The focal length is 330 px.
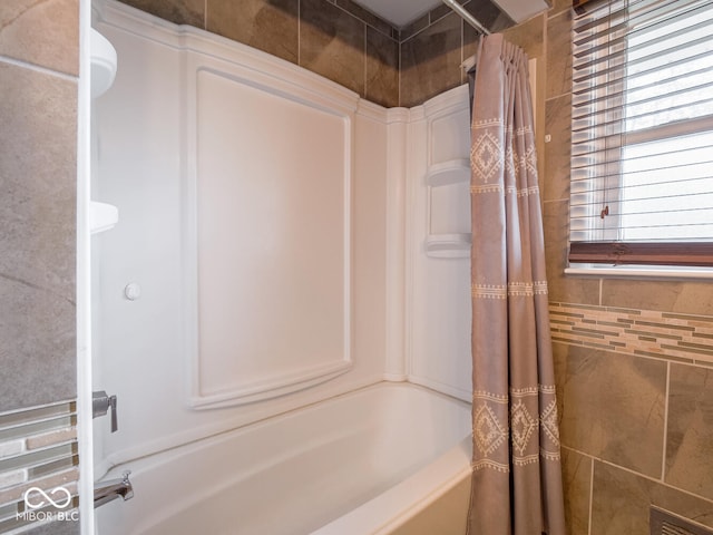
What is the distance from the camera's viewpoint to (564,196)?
1.19 m

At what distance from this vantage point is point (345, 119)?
1644 mm

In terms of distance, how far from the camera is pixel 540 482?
3.74 ft

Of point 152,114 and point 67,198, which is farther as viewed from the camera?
point 152,114

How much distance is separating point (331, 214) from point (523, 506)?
4.43 feet

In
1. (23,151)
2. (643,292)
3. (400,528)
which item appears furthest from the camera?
(643,292)

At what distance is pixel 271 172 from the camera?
55.0 inches

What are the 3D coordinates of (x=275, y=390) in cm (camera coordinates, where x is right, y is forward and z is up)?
(-35, 141, -53)

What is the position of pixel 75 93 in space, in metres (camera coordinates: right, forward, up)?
(-0.29, 0.33, 0.18)

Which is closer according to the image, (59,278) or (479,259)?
(59,278)

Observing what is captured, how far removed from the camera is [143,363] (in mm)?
1126

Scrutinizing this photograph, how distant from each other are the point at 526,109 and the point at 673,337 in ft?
2.81

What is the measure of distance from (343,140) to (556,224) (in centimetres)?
104

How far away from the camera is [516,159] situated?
1146 mm

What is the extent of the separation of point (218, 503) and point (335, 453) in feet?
1.78

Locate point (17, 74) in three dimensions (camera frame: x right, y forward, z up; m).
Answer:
(-0.31, 0.30, 0.18)

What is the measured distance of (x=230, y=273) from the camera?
4.26 ft

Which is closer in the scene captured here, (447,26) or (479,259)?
(479,259)

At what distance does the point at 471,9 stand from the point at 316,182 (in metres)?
1.10

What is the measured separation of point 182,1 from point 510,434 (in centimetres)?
192

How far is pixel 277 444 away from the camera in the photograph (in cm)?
138

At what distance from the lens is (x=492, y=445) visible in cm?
106

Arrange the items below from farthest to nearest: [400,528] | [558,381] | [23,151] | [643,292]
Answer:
[558,381] > [643,292] > [400,528] > [23,151]
